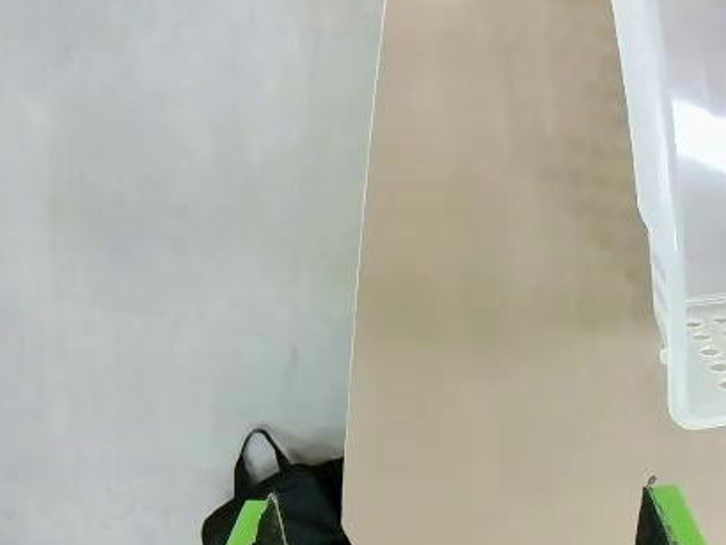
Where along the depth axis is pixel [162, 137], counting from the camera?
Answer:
Looks like 1.28 m.
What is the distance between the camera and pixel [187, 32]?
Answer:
Depth: 1.21 m.
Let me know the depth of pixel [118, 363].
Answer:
About 1.47 m from the camera.
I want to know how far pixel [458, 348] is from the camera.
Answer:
It's roughly 0.27 m from the lens.
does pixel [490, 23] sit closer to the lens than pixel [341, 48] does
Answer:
Yep.
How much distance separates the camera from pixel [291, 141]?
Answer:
It's 1.22 m away.
